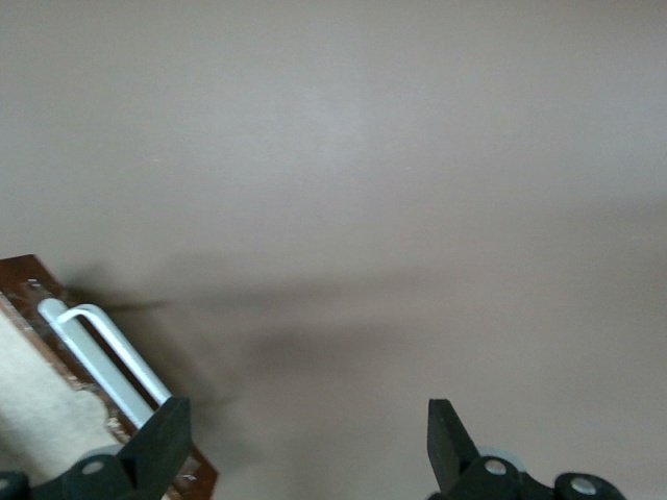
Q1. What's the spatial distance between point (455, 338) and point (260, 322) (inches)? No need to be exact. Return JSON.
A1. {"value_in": 11}

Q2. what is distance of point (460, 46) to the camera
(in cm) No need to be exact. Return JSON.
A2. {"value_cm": 51}

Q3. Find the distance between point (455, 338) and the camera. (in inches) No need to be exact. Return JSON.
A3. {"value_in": 23}

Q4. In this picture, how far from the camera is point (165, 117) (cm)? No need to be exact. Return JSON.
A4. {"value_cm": 51}

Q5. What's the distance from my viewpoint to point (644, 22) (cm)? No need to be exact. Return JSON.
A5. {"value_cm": 52}

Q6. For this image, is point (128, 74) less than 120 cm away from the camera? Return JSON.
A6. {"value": true}

